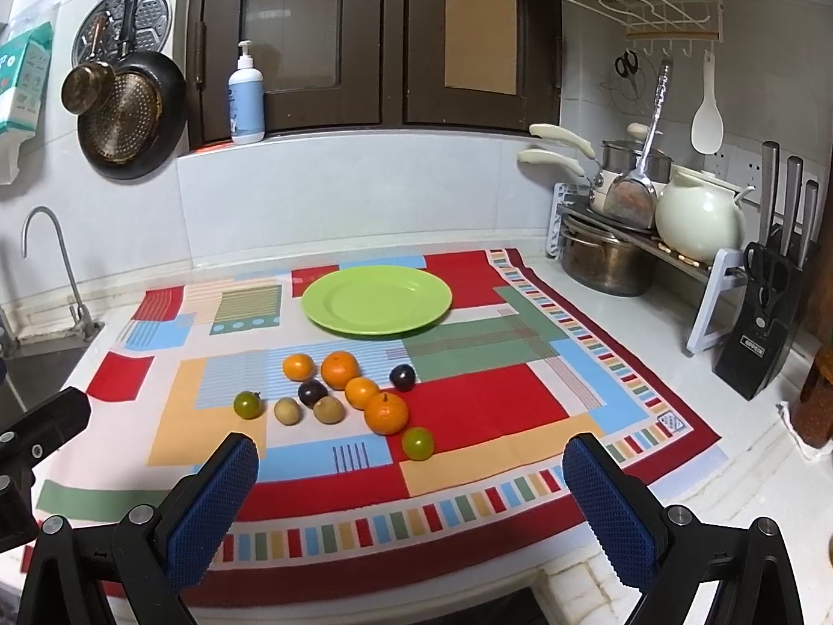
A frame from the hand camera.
[request] Say which is more distant from the camera: the green plate seen at [356, 300] or the largest orange seen at [387, 411].
[reply] the green plate
[request] Does the largest orange seen at [387, 411] measure wider than 1 in across? (Y/N)
[reply] Y
[request] From the camera, how far is the green fruit seen at [417, 441]? No need to be exact.
[reply] ~12 in
